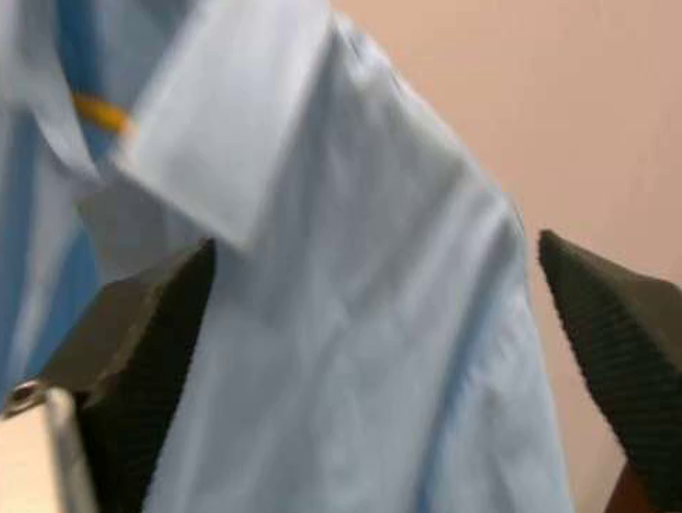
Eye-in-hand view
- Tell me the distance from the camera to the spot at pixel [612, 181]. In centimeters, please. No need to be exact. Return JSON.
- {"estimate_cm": 64}
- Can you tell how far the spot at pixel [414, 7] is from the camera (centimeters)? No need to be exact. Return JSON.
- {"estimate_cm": 64}
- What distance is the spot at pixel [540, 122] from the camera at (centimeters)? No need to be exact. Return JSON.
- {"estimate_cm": 64}
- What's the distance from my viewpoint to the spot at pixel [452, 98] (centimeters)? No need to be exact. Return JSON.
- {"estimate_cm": 66}
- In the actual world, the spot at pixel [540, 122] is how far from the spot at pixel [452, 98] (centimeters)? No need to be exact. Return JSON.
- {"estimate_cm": 12}
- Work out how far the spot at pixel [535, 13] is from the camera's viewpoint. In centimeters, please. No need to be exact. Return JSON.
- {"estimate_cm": 62}
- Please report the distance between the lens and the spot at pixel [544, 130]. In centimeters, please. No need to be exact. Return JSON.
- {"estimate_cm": 64}
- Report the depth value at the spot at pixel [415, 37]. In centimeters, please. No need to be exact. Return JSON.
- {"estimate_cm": 65}
